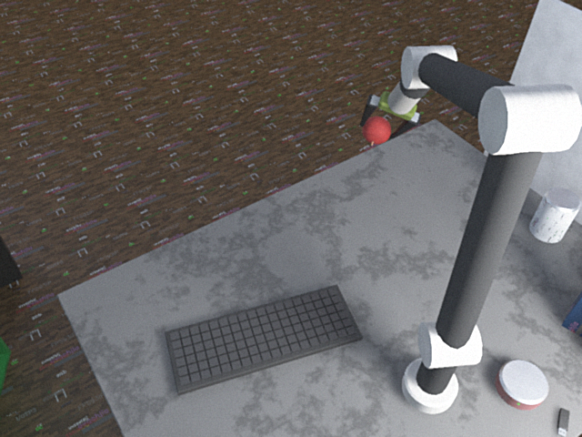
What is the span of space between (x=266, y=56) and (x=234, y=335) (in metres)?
2.688

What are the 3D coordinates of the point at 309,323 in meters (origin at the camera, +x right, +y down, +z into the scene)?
(0.036, 0.204, 1.055)

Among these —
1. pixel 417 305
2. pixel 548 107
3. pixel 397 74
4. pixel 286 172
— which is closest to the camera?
pixel 548 107

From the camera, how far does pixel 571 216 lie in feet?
3.808

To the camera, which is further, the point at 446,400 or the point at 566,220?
the point at 566,220

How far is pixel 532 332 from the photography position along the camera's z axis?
1.070 meters

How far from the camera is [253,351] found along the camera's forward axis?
3.321 feet

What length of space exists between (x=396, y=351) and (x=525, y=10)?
366.9cm

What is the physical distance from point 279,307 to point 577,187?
106.7cm

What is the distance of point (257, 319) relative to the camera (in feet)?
3.478

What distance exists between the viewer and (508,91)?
1.837 ft

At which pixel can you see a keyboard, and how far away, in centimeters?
[259,338], 103.2 centimeters

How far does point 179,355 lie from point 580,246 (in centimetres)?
90.6

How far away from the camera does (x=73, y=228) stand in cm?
242.7

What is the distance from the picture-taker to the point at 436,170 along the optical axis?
4.547 feet

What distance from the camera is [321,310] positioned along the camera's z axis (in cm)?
107.6

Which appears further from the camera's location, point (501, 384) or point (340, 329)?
point (340, 329)

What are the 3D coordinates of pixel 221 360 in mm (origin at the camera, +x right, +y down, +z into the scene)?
(-128, 261, 998)
